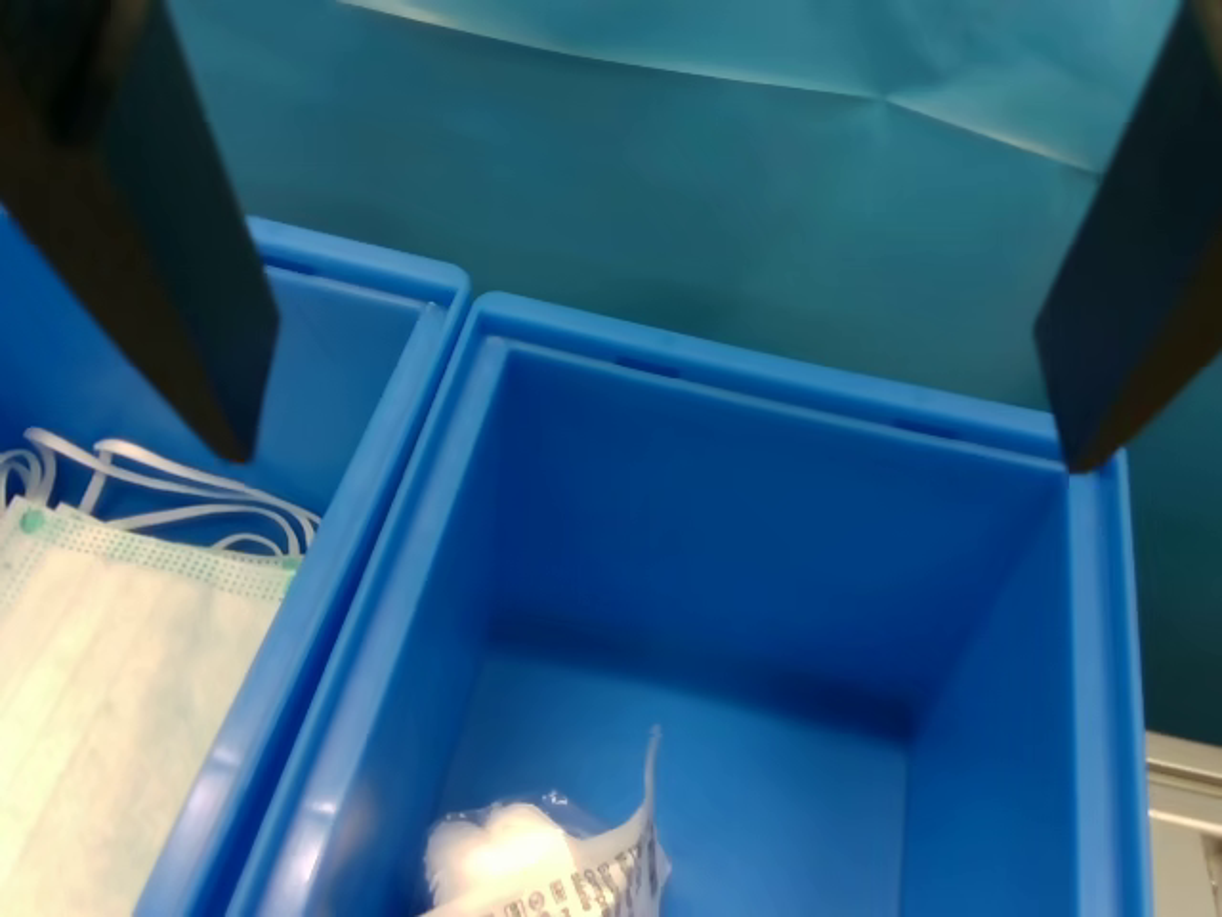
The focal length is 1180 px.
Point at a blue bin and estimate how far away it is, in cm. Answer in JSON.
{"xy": [854, 583], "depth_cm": 31.9}
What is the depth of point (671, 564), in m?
0.328
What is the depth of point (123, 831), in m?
0.301
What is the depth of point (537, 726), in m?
0.345
